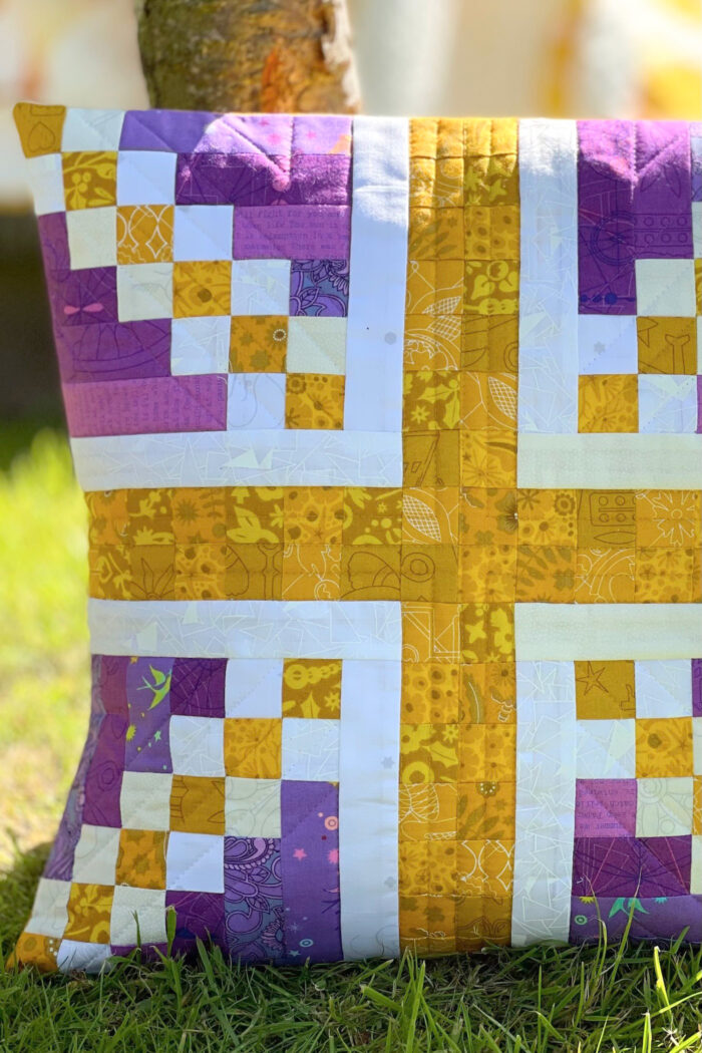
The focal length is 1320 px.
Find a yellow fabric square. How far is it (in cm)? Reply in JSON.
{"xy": [253, 748], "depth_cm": 66.5}
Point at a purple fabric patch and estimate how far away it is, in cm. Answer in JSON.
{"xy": [629, 206], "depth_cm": 67.6}
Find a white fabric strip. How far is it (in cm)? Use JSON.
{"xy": [238, 458], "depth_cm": 67.0}
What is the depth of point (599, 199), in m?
0.676
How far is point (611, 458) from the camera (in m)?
0.668
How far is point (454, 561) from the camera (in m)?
0.667
